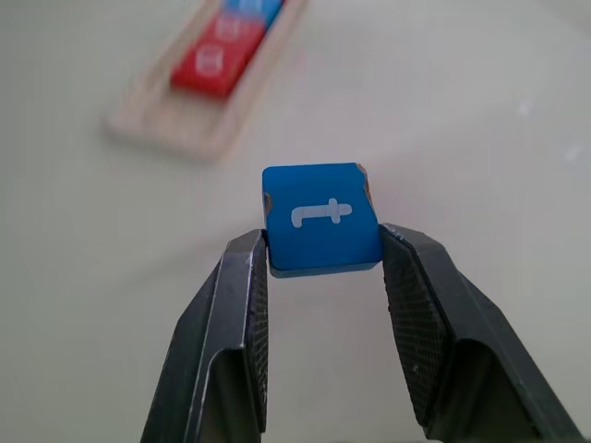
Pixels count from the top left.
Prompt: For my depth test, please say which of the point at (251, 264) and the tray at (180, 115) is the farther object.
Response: The tray at (180, 115) is the more distant one.

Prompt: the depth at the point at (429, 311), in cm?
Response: Around 6.4cm.

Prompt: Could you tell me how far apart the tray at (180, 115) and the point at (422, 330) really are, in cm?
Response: About 15.5cm.

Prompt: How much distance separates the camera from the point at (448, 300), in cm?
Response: Roughly 6.4cm.

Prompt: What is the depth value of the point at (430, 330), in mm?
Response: Depth: 64mm.

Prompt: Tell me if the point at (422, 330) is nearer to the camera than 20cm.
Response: yes

